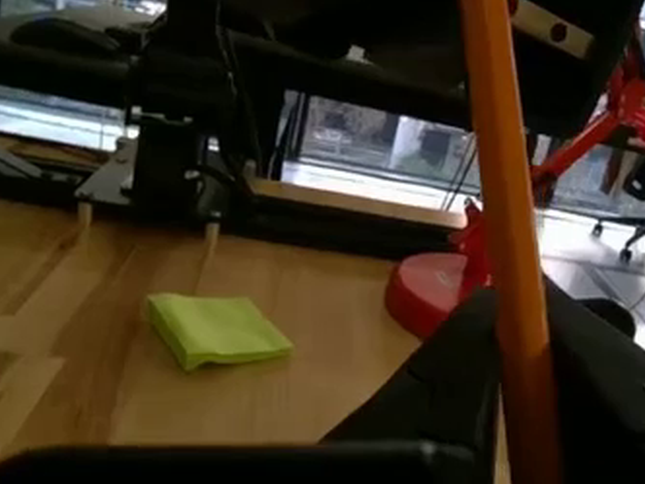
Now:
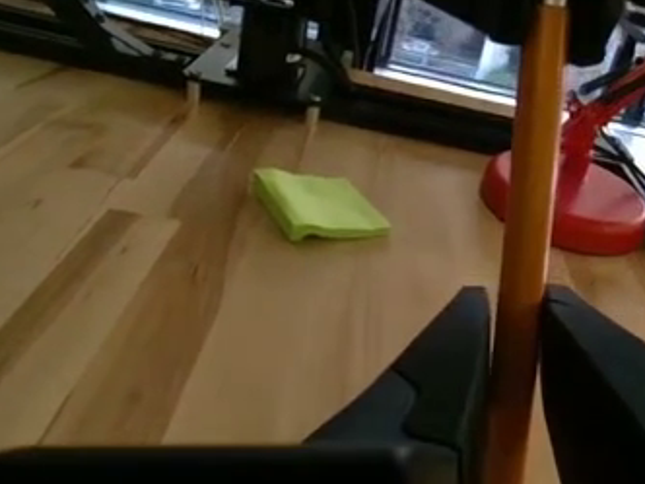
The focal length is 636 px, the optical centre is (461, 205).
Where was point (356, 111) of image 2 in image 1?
[258, 224]
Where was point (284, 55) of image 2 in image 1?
[182, 172]
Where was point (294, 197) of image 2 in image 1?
[190, 322]
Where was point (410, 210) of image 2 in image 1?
[313, 326]
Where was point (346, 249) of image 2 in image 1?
[245, 375]
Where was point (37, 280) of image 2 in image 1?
out of view
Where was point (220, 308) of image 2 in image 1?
hidden
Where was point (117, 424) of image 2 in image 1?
out of view
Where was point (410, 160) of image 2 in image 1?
[314, 271]
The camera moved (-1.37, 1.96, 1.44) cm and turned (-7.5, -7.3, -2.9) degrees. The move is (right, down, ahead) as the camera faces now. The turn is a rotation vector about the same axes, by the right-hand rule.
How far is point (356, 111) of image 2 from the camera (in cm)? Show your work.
Match in image 1: (258, 224)
Lens distortion: small
Without the rotation = (258, 224) rotated by (7.5, 7.3, 2.9) degrees = (345, 133)
Parallax in y = 133 − 111 = 22 px
Pixels from centre = 133 − 205 = -72 px
Depth = (focal length × move down − pixels from centre × move ahead) / parallax = (636 × 1.96 − (-72) × 1.44) / 22 = (1246.56 − (-103.68)) / 22 = 1350.24 / 22 = 61.4 cm
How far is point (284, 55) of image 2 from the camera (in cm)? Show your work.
Match in image 1: (182, 172)
Lens distortion: small
Without the rotation = (182, 172) rotated by (7.5, 7.3, 2.9) degrees = (274, 79)
Parallax in y = 79 − 55 = 24 px
Pixels from centre = 79 − 205 = -126 px
Depth = (focal length × move down − pixels from centre × move ahead) / parallax = (636 × 1.96 − (-126) × 1.44) / 24 = (1246.56 − (-181.44)) / 24 = 1428 / 24 = 59.5 cm
